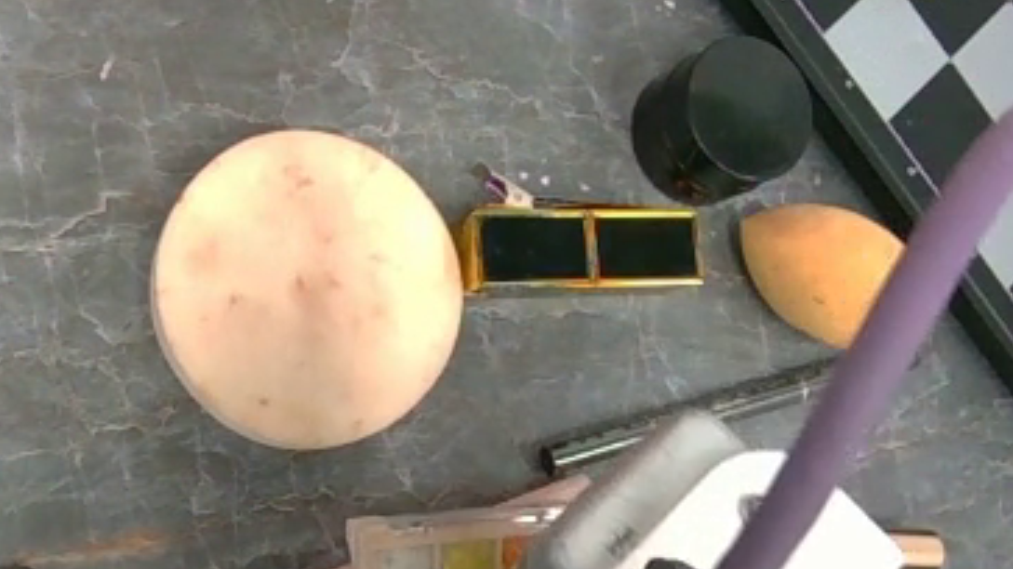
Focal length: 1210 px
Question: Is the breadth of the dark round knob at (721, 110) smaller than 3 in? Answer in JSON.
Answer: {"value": true}

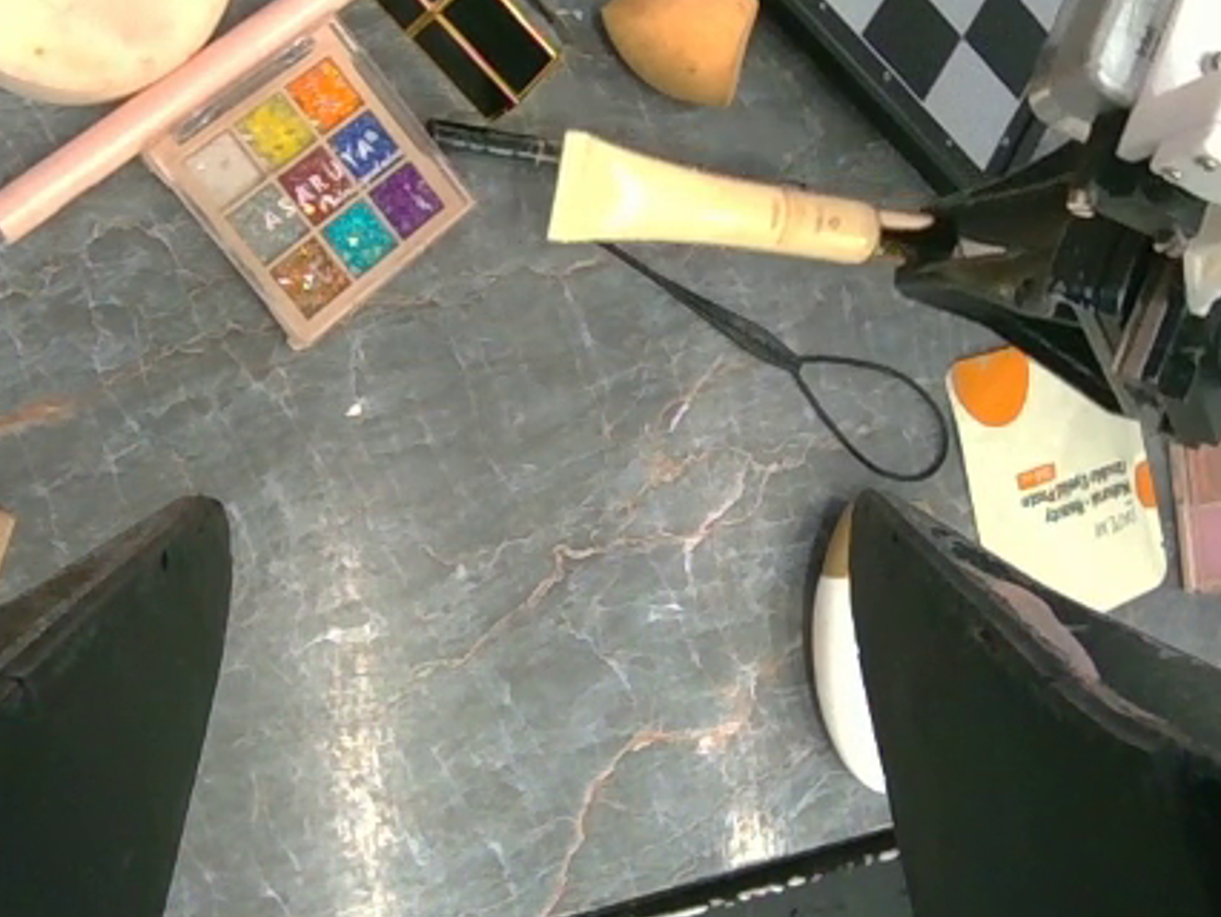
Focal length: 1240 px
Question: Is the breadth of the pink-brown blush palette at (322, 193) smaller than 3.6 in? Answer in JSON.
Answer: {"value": true}

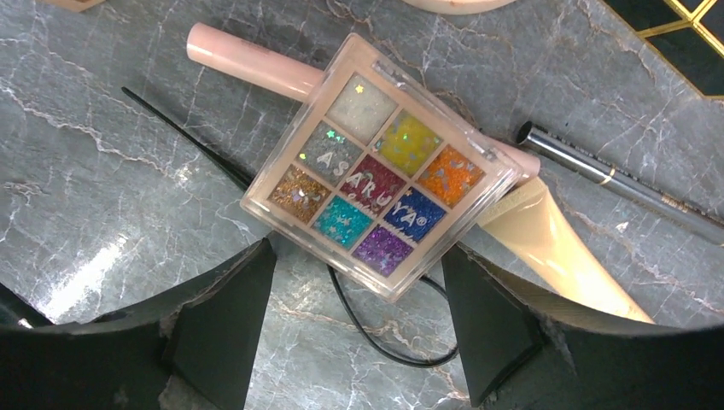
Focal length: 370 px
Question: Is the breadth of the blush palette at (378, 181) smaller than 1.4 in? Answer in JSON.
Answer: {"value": false}

